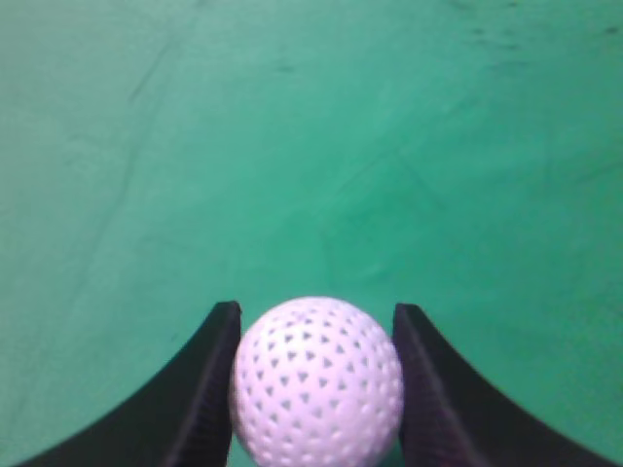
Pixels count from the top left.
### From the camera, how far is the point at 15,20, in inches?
7.5

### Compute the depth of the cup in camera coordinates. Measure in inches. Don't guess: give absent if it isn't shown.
absent

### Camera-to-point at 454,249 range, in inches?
7.0

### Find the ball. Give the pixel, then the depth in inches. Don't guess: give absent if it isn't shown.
318,380, 3.6 inches

